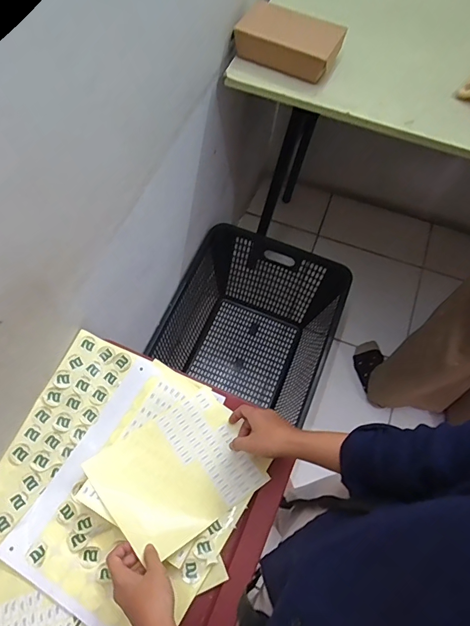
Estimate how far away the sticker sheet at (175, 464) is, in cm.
56.2
